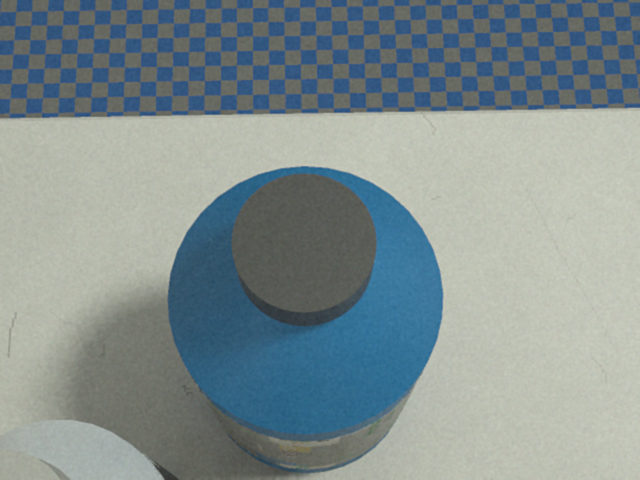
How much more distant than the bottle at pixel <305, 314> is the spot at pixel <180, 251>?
1.9 inches
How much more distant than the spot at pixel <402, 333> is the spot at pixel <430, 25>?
42.2 inches
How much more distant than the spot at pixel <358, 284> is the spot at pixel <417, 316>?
1.4 inches
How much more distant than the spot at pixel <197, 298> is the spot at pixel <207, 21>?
42.1 inches
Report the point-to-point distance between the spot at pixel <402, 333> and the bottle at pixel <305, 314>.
1.5 inches
